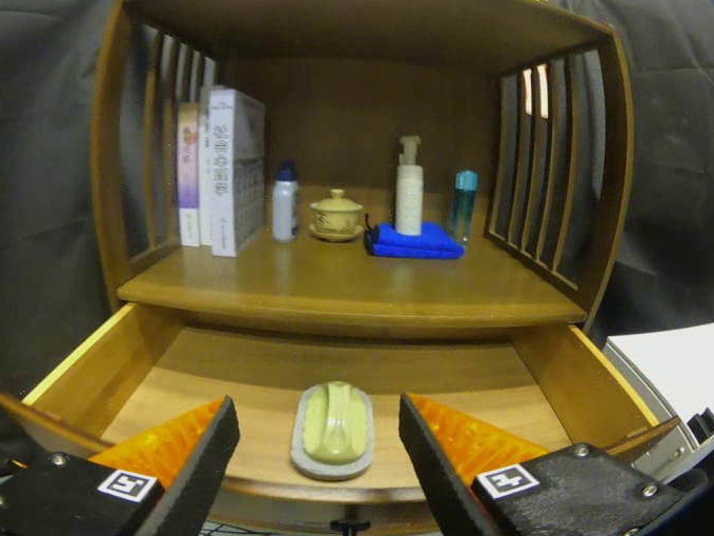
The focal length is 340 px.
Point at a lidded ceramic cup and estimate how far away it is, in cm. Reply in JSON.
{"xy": [337, 216], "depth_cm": 51.8}
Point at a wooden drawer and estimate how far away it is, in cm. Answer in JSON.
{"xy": [105, 369], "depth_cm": 27.3}
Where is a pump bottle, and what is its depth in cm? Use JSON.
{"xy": [408, 187], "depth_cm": 53.5}
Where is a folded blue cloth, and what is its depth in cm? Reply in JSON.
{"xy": [415, 243], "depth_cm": 49.2}
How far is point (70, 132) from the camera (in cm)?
69.7
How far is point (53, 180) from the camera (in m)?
0.679
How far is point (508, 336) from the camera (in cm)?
44.4
